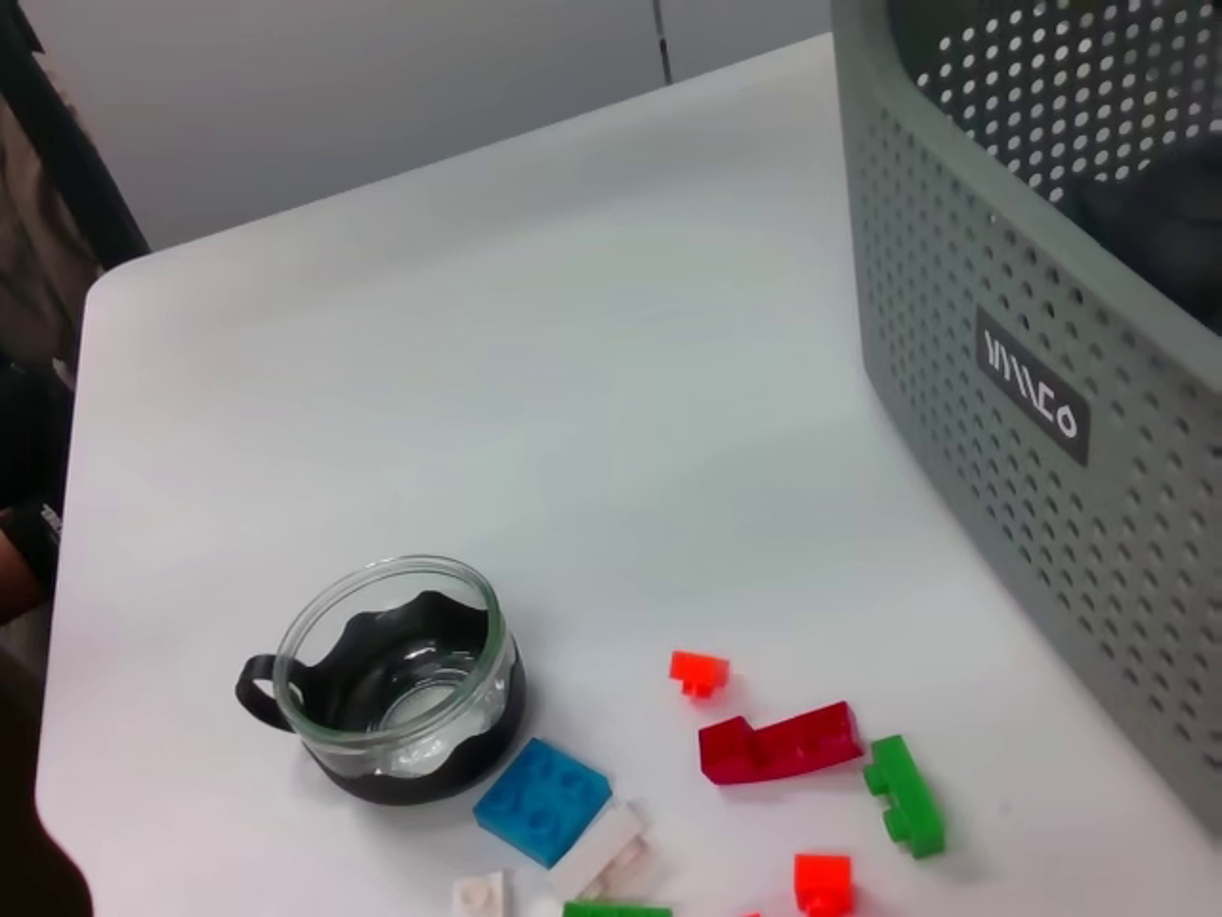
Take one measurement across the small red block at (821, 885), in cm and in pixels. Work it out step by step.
Actual size ≈ 1.5 cm
Opposite edges: (795, 885), (850, 885)
Apparent size = 850 - 795 = 55 px
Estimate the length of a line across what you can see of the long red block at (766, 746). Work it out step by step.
Actual size ≈ 4.7 cm
Opposite edges: (701, 756), (854, 733)
Apparent size = sqrt((854 - 701)^2 + (756 - 733)^2) = 155 px
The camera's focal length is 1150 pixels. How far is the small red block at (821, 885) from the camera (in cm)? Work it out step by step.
Depth = focal length * actual size / apparent size = 1150 * 1.5 / 55 = 31.4 cm
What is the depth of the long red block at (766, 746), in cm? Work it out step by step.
Depth = focal length * actual size / apparent size = 1150 * 4.7 / 155 = 34.9 cm
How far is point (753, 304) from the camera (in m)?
0.54
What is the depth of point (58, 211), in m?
1.10
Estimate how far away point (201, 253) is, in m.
0.68
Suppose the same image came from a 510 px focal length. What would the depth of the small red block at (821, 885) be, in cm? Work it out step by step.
Depth = focal length * actual size / apparent size = 510 * 1.5 / 55 = 13.9 cm
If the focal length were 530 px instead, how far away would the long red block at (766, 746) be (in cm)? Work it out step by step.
Depth = focal length * actual size / apparent size = 530 * 4.7 / 155 = 16.1 cm
